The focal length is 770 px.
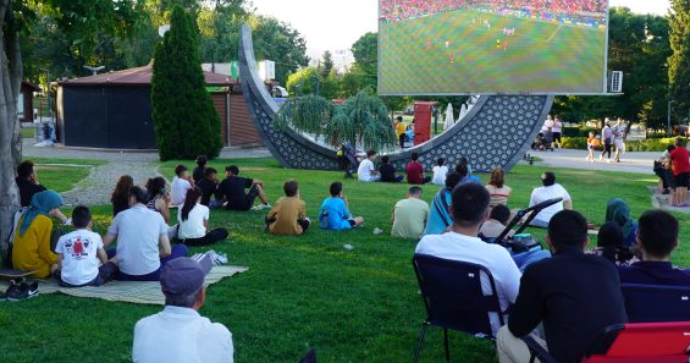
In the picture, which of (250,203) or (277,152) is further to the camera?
(277,152)

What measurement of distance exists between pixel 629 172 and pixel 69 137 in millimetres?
23046

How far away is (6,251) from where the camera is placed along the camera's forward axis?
8794 mm

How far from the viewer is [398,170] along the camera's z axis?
2426 cm

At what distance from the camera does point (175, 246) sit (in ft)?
29.3

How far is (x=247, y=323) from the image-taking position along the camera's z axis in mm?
6801

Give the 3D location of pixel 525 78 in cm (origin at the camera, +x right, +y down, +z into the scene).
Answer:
(498, -283, 2135)

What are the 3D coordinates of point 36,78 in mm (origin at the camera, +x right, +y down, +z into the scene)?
(-26158, -8683, 64054)

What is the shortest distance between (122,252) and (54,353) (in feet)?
7.56

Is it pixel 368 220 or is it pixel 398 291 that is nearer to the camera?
pixel 398 291

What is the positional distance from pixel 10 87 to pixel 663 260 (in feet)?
30.5

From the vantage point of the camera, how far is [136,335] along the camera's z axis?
3.86 metres

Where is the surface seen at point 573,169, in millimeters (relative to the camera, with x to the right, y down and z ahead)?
(7899, -423, 26849)

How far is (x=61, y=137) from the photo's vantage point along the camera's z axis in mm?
34571

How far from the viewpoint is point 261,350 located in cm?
613

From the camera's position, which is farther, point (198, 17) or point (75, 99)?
point (198, 17)

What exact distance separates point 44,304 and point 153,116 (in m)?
20.7

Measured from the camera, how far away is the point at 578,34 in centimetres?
2088

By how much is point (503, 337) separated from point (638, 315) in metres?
0.82

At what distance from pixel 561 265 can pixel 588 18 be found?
18.0 m

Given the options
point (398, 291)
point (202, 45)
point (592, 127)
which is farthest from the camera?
point (202, 45)

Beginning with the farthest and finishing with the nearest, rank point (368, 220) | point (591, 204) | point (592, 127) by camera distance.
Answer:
point (592, 127) → point (591, 204) → point (368, 220)

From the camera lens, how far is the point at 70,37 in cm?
1239
